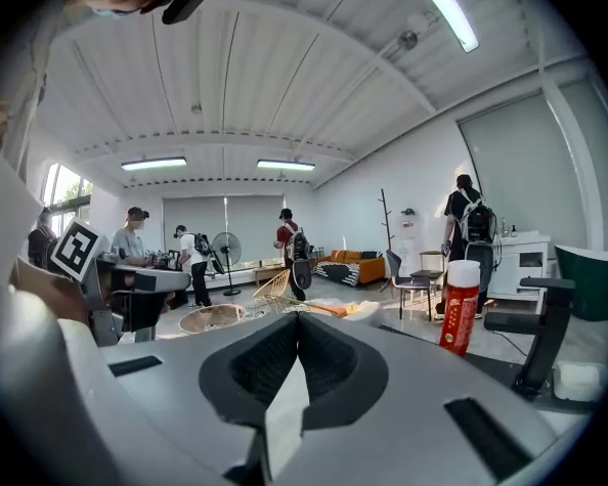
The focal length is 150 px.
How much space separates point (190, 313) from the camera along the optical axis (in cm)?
122.4

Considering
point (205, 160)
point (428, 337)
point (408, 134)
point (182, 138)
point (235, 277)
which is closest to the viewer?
point (428, 337)

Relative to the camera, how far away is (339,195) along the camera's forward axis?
4012 millimetres

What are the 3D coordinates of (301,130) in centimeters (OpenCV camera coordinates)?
(-3.0, -195.2, 231.3)

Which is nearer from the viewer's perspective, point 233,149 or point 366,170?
point 233,149

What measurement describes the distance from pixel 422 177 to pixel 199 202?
5.046m

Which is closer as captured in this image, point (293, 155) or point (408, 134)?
point (408, 134)

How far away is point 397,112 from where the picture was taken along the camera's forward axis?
184.6cm

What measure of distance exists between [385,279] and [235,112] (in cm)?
400.1

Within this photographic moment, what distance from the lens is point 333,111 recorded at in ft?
6.168

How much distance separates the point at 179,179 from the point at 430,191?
542.6cm

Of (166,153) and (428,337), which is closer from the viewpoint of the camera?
(428,337)

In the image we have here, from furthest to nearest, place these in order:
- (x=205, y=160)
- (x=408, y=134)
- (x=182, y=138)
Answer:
(x=205, y=160) → (x=408, y=134) → (x=182, y=138)

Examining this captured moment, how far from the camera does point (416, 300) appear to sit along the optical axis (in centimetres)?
192.5

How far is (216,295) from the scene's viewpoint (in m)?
3.179

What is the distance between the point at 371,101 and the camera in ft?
5.543

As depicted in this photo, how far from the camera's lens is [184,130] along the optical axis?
1.674 m

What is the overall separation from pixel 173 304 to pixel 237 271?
69.34 inches

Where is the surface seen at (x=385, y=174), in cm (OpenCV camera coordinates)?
(164.8, -136.6, 276.2)

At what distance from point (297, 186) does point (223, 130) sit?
302.3 cm

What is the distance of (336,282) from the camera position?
3.408 meters

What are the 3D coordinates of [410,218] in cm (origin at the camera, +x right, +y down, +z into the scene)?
(182.2, -40.5, 233.1)

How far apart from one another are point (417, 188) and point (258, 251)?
398.4cm
